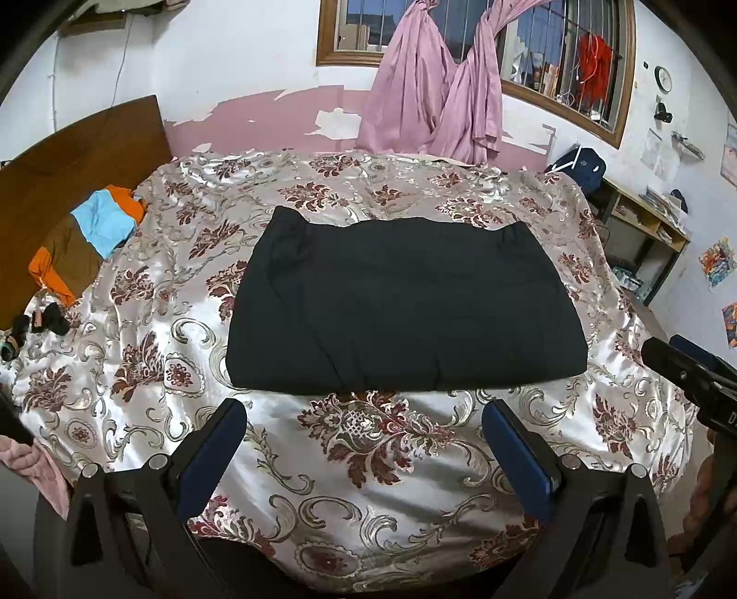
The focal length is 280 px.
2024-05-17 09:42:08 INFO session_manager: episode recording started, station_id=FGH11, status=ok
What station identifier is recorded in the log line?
FGH11
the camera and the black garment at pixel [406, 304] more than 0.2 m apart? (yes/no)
Yes
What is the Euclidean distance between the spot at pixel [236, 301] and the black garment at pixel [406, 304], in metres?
0.215
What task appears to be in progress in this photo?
Folding a black garment
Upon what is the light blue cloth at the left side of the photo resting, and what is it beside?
The light blue cloth rests on the floral-patterned bed cover, beside orange and brown cloth.
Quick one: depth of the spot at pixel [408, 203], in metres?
0.755
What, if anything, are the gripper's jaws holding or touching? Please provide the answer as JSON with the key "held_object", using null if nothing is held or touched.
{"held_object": null}
